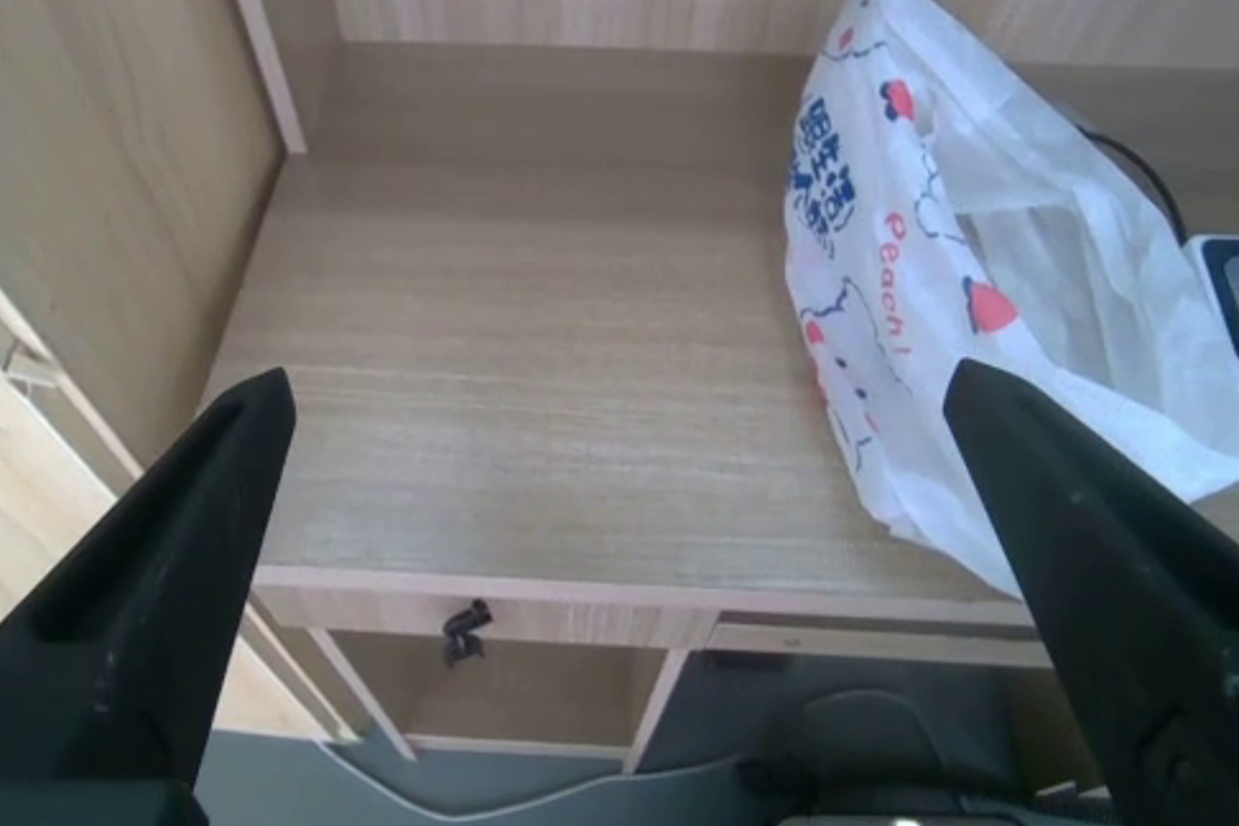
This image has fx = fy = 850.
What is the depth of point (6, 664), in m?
0.078
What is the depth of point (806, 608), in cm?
40.3
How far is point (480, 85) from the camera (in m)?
0.606
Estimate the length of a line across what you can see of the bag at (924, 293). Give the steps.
Physical size ≈ 20.0 cm
Edge pixels: (810, 352), (1132, 186)
Apparent size = √((1132 − 810)² + (352 − 186)²) = 362 px
